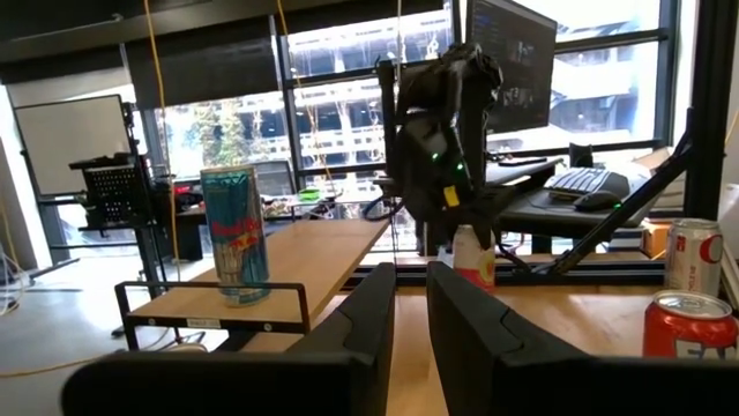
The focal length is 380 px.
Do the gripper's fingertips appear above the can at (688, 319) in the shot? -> yes
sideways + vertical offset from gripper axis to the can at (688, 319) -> 0.263m to the right / 0.142m down
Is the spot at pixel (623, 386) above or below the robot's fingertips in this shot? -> below
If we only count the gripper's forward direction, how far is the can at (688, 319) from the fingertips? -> 0.174m
